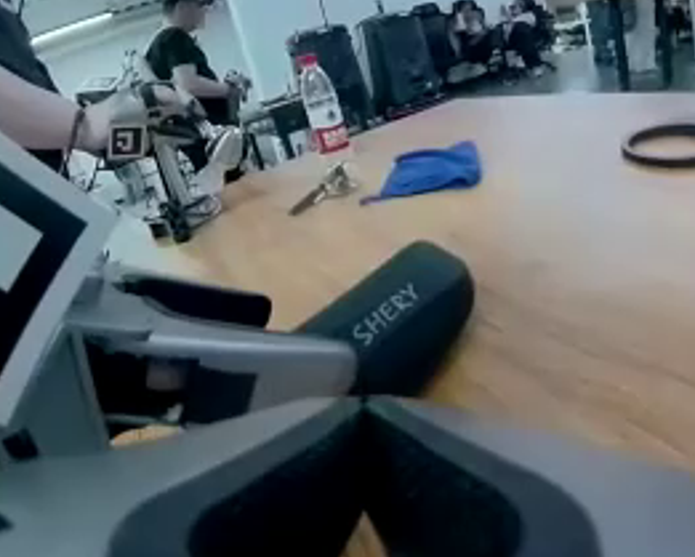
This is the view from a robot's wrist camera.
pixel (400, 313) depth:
23 centimeters
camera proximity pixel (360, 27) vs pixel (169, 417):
pixel (169, 417)
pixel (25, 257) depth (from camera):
9 centimeters
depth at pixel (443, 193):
51 centimeters
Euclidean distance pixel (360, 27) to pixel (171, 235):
359 centimeters
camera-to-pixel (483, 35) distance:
406 centimeters
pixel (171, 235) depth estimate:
68 centimeters
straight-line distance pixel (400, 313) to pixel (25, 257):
18 centimeters
